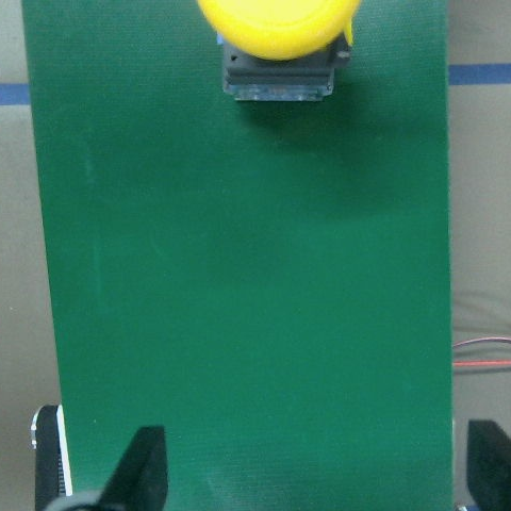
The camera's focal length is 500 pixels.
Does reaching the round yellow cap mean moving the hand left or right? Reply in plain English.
I'm going with left.
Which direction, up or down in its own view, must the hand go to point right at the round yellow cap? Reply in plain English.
It's up.
